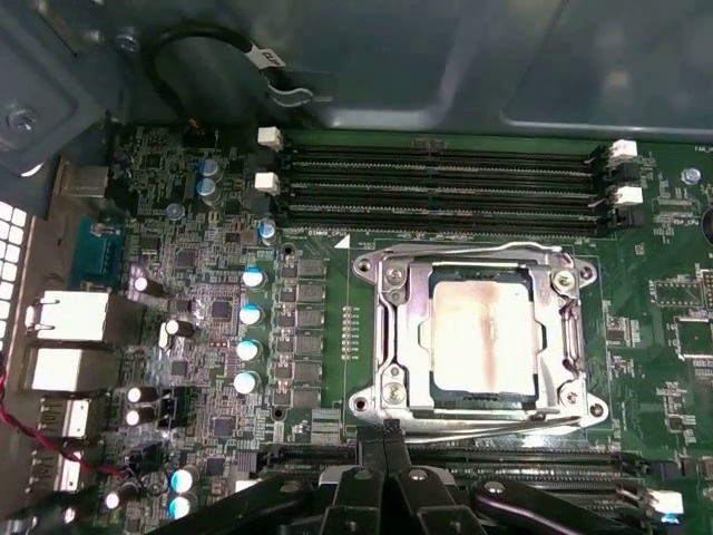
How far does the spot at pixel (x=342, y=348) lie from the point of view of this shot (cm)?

17.8 centimeters

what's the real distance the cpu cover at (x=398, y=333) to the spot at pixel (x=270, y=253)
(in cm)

6.3 centimeters

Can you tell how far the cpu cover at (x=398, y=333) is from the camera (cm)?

17.5 centimeters

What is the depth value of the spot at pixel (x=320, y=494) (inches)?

4.2 inches

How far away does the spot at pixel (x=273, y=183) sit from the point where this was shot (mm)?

173 millimeters

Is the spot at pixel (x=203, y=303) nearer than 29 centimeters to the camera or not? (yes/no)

yes

